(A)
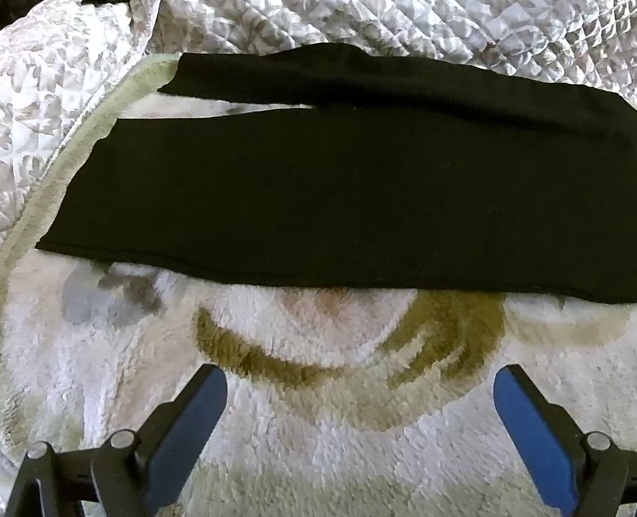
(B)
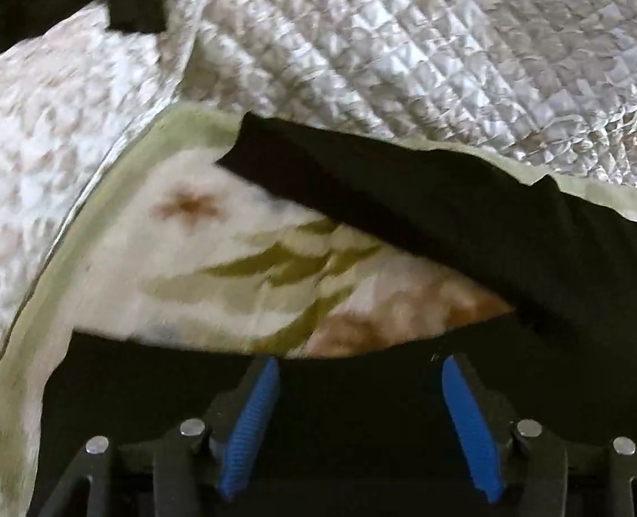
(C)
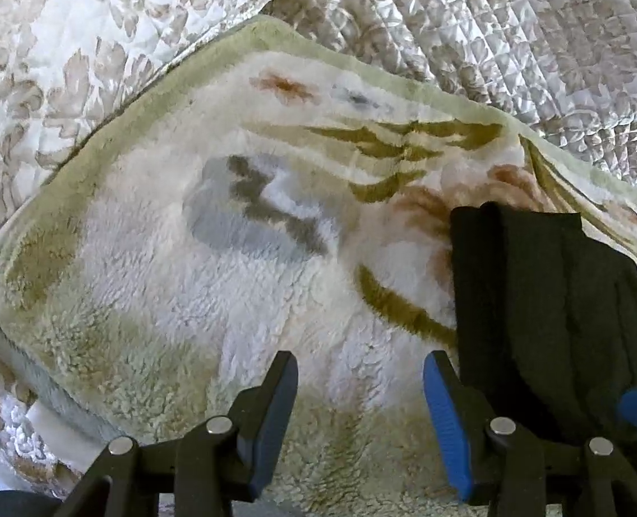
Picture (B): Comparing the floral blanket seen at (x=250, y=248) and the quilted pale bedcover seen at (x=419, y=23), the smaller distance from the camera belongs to the floral blanket.
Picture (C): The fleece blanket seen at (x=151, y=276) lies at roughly 15.7 cm from the camera.
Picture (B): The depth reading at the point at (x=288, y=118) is 41.9 cm.
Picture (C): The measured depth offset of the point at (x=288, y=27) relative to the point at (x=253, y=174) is 17.9 cm.
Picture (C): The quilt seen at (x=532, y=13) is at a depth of 34.0 cm.
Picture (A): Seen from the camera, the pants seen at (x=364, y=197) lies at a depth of 21.3 cm.
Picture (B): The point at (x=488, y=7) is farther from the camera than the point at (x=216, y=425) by 22.5 cm.
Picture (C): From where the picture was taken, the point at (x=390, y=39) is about 40.6 cm away.
